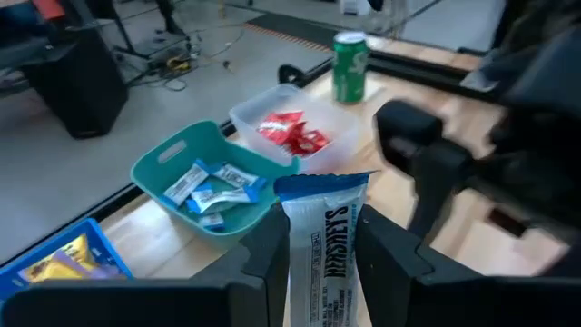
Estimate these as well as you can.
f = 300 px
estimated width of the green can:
5.9 cm
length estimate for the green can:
12.6 cm
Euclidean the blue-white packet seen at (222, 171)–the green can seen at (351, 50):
30.0 cm
